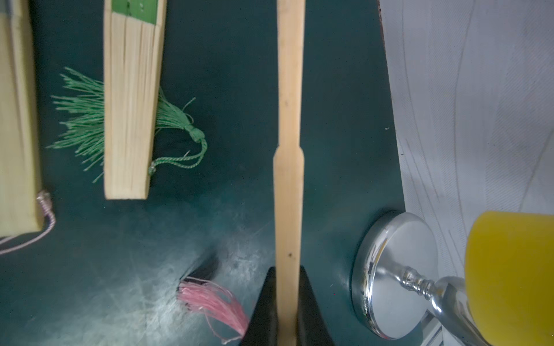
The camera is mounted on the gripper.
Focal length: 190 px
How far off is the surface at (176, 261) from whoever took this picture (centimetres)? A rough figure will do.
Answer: Approx. 15 cm.
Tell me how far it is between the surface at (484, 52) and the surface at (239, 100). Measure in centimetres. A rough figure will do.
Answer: Approx. 25 cm.
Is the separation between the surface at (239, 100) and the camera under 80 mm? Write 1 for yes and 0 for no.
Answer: 0
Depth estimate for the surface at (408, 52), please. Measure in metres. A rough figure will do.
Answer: Approx. 0.25 m.
